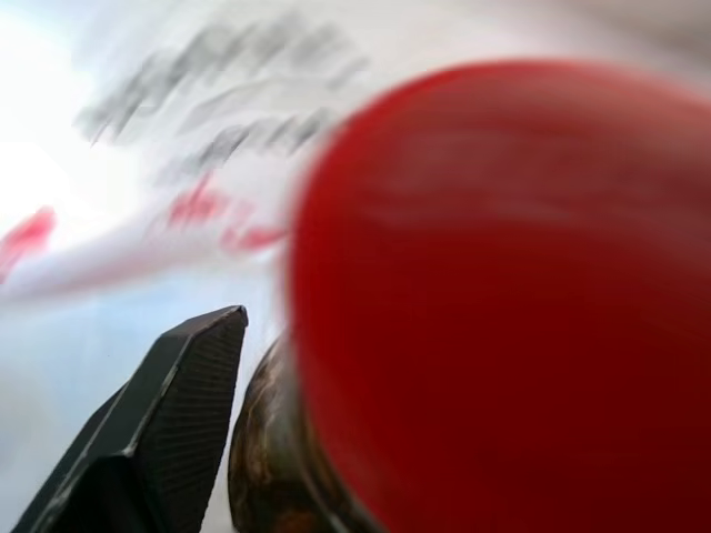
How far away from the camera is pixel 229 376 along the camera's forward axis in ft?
0.30

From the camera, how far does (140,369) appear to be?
0.236 ft

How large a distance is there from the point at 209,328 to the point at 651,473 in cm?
8.0

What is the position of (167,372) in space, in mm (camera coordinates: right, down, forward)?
(-29, 17, 68)

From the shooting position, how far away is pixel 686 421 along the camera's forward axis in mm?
72

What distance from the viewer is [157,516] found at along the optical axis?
2.57 inches

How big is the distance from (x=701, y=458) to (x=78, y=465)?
0.10m

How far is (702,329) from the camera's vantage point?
0.08 meters

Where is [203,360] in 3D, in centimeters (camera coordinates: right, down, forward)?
(-2.6, 1.7, 7.8)

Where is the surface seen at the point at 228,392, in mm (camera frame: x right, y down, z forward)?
(-25, 26, 90)

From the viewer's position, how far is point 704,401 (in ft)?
0.24

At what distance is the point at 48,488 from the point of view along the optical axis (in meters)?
0.06

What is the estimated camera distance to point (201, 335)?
0.08m

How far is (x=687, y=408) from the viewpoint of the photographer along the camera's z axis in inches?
2.86
